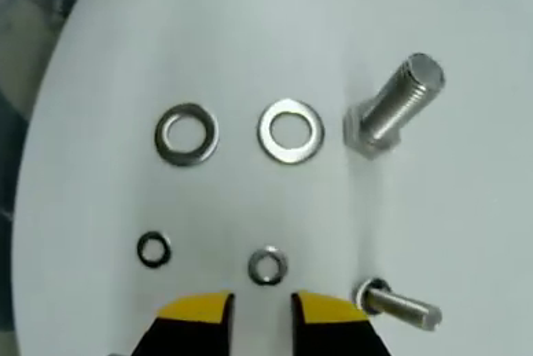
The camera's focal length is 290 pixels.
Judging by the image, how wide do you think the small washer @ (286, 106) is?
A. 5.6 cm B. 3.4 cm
B
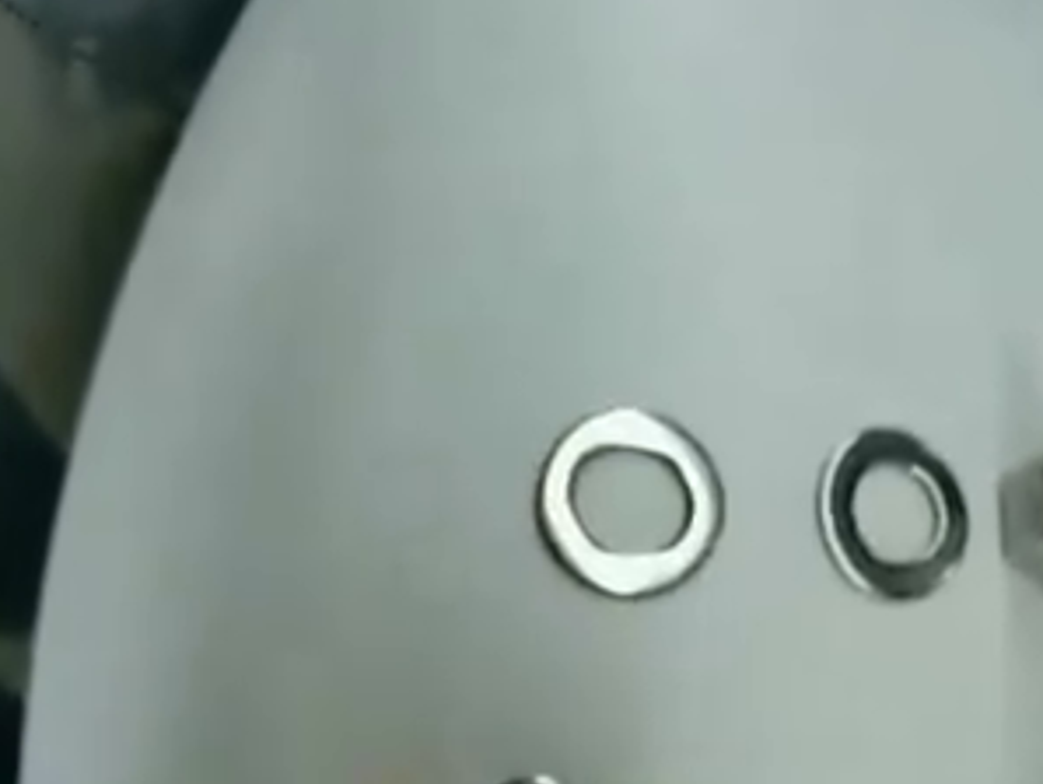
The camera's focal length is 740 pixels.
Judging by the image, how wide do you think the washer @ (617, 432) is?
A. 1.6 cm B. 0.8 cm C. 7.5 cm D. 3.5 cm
D
